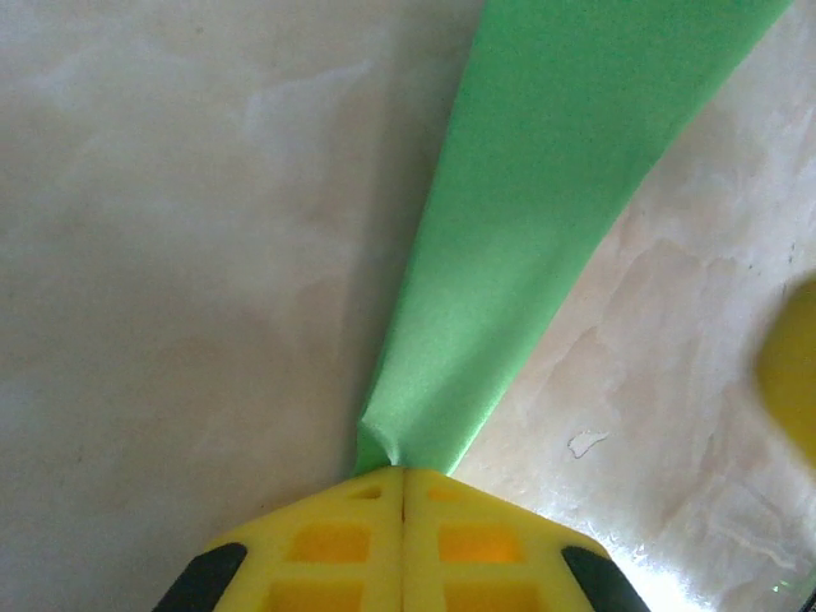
Am I, at my fingertips, closer than 1.1 inches to the paper plane at pixel (x=536, y=230)? Answer in JSON. -> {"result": false}
